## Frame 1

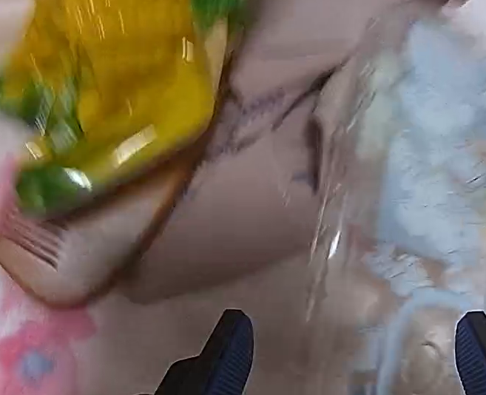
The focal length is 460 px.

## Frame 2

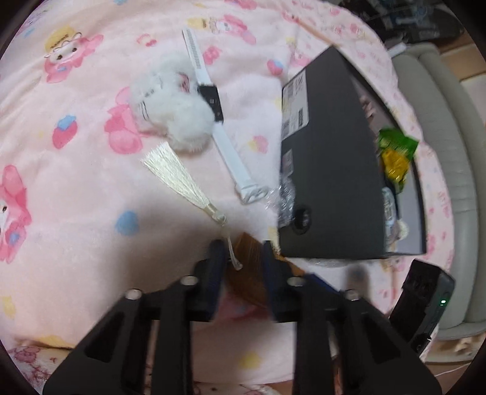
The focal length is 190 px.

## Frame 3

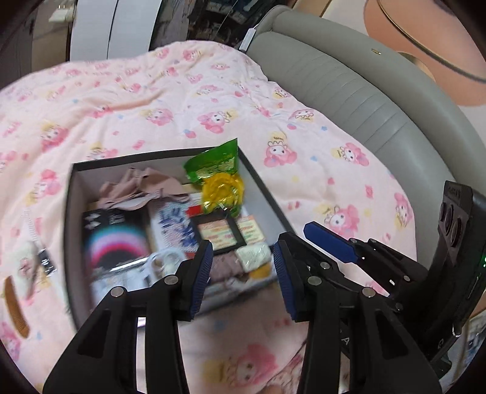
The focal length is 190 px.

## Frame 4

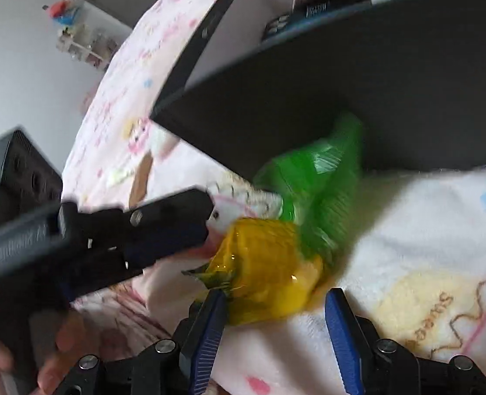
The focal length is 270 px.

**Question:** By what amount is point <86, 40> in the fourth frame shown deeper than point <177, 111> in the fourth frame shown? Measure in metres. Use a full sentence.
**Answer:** Subtracting the depth of point <177, 111> in the fourth frame shown from that of point <86, 40> in the fourth frame shown gives 1.741 m.

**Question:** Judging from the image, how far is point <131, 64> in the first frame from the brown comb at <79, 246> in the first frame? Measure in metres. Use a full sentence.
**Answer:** Between point <131, 64> in the first frame and the brown comb at <79, 246> in the first frame, the distance is 0.054 m.

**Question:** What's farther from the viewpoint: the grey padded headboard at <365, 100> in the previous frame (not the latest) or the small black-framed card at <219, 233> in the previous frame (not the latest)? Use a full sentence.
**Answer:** Between the grey padded headboard at <365, 100> in the previous frame (not the latest) and the small black-framed card at <219, 233> in the previous frame (not the latest), the more distant from the lens is the grey padded headboard.

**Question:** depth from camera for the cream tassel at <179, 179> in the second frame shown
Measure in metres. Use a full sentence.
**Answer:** The photo places the cream tassel at <179, 179> in the second frame shown at a depth of 0.137 m.

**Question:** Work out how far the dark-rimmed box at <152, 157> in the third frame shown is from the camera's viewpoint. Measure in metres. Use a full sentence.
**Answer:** The dark-rimmed box at <152, 157> in the third frame shown is at a depth of 0.263 m.

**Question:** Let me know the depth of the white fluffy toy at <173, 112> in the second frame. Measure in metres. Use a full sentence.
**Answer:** Measured from the camera, the white fluffy toy at <173, 112> in the second frame is 0.124 m away.

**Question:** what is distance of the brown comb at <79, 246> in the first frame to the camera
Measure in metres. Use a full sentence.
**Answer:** The brown comb at <79, 246> in the first frame is at a depth of 0.130 m.

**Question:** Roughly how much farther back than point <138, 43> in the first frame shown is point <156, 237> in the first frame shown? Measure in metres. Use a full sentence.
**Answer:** With point <138, 43> in the first frame shown set to zero depth, point <156, 237> in the first frame shown sits at 0.021 m.

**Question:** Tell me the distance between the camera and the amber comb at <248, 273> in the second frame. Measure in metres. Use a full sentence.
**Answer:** The photo places the amber comb at <248, 273> in the second frame at a depth of 0.128 m.

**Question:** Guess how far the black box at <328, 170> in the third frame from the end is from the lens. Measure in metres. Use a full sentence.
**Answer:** Looking through the camera, the black box at <328, 170> in the third frame from the end is about 0.142 m away.

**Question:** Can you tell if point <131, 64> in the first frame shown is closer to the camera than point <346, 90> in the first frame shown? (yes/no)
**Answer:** yes

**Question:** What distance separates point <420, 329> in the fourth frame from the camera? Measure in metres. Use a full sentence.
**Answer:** The camera depth at point <420, 329> in the fourth frame is 0.085 m.

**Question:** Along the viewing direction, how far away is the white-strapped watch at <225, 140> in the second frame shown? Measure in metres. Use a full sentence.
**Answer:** The distance between the camera and the white-strapped watch at <225, 140> in the second frame shown comes out to 0.167 m.

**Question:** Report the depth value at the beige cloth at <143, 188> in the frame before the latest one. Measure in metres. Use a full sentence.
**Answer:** From the look of it, the beige cloth at <143, 188> in the frame before the latest one is 0.265 m from the camera.

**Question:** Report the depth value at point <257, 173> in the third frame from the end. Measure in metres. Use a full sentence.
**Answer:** Relative to the camera, point <257, 173> in the third frame from the end sits at a depth of 0.176 m.

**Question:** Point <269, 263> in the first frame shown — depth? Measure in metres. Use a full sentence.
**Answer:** In camera coordinates, point <269, 263> in the first frame shown has a depth of 0.145 m.

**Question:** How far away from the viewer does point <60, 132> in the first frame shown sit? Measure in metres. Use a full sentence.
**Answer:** Point <60, 132> in the first frame shown has a depth from the camera of 0.121 m.

